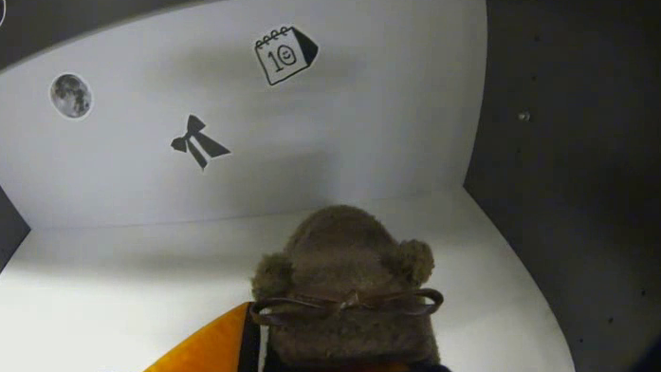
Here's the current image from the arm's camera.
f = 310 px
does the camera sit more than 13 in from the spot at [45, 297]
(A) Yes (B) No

B

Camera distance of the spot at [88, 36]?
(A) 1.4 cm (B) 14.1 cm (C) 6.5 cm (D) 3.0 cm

B

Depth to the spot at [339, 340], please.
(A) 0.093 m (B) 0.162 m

A

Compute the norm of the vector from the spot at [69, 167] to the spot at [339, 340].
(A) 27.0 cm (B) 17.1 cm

A

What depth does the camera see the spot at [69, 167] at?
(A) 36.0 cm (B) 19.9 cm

B

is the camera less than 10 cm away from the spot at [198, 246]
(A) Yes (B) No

B

